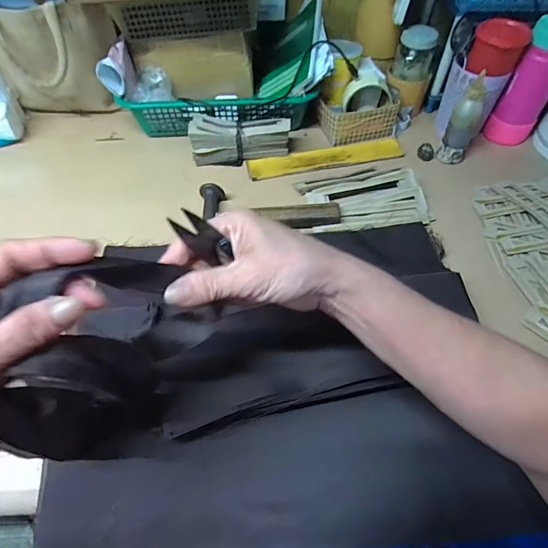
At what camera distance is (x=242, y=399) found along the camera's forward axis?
1.211 feet

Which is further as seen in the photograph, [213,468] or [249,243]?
[213,468]

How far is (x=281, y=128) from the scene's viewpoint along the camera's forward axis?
0.61 m

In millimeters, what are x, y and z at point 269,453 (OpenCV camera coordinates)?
(-4, 170, 353)

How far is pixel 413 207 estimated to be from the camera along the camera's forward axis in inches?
22.15

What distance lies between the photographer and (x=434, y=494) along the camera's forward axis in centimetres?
33.3

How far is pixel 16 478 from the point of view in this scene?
0.40 metres

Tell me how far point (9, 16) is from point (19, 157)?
0.733 feet

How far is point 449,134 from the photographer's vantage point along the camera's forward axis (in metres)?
0.62

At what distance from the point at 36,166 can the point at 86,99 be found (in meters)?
0.15

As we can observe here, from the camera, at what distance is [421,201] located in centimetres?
56.8

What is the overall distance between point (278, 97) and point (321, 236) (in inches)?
10.42

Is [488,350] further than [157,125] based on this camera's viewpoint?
No

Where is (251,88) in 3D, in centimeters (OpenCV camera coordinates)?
(-4.1, -34.0, 68.6)

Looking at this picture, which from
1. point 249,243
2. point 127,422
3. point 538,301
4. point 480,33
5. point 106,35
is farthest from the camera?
point 106,35

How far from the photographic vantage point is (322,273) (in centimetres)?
24.5

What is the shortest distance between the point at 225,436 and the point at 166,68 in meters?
0.60

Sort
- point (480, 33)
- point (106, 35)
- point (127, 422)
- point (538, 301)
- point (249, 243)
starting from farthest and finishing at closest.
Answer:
point (106, 35), point (480, 33), point (538, 301), point (127, 422), point (249, 243)

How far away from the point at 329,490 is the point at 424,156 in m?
0.55

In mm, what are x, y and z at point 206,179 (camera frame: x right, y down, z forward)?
(-113, -159, 626)

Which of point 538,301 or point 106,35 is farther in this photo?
point 106,35

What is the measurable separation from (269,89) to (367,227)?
31.5 centimetres

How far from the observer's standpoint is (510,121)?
65.7 centimetres
